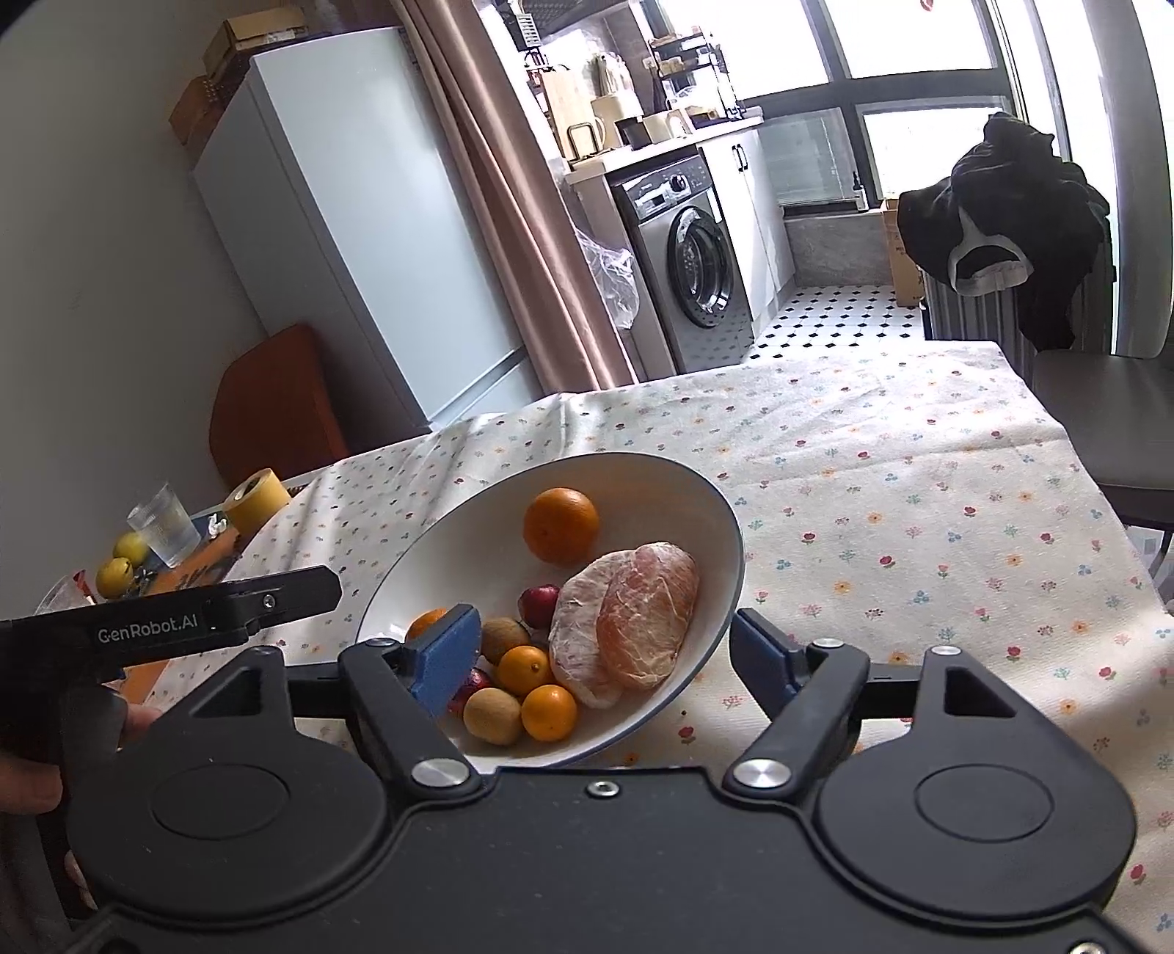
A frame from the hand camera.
1. If a lamp at the camera lit two equally pale objects, which would get more light, the small orange at (560, 525) or the yellow tape roll?
The small orange.
2. To drag a cursor across this photo from the small orange at (560, 525) to the yellow tape roll, which way would you move the mouse, left or right?
Left.
3. Taking error as where the robot ended minus where it should be, in image x increasing rightward: if it should be at the red fruit at (536, 604) but ended at the yellow tape roll, is the error negative or positive?
Negative.
4. After exchanging the positions of the yellow tape roll and the red fruit at (536, 604), would the camera see the red fruit at (536, 604) as the nearer of the two?
No.
